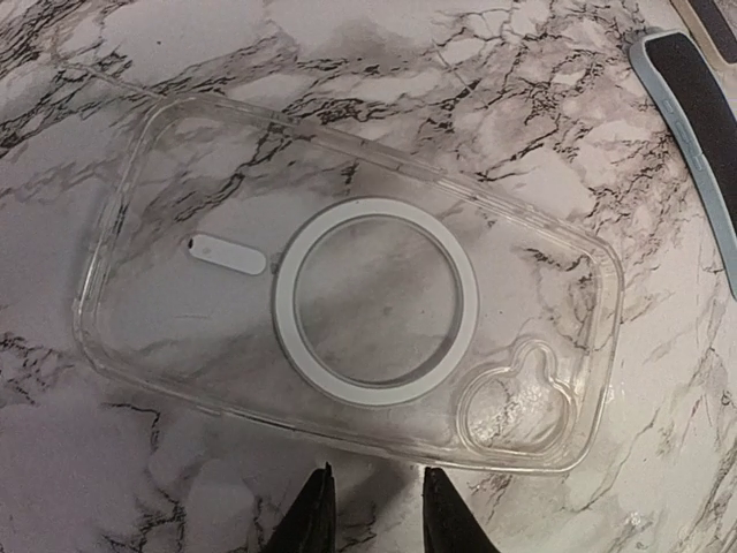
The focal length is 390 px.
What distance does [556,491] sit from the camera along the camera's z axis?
11.2 cm

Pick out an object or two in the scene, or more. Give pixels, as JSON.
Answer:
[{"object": "clear phone case", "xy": [346, 300]}]

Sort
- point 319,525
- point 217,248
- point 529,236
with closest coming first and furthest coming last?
point 319,525
point 217,248
point 529,236

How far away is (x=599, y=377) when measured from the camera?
0.390ft

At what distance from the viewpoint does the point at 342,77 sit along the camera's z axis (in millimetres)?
105

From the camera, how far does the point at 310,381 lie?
0.319 ft

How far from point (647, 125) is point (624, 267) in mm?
75

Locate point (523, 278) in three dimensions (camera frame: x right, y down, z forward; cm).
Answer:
(4.5, -0.2, 11.4)

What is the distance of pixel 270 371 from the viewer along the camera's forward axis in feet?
0.312

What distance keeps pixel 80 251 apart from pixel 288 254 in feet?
0.196

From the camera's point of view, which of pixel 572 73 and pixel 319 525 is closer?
pixel 319 525

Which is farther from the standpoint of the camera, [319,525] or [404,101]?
[404,101]

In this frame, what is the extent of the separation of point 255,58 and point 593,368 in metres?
0.149

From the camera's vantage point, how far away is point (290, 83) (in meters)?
0.102

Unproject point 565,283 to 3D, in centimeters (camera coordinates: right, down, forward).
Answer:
(6.2, 0.0, 11.7)

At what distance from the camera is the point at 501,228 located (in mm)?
113

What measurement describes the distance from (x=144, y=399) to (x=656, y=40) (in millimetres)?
258

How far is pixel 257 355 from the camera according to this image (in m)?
0.095
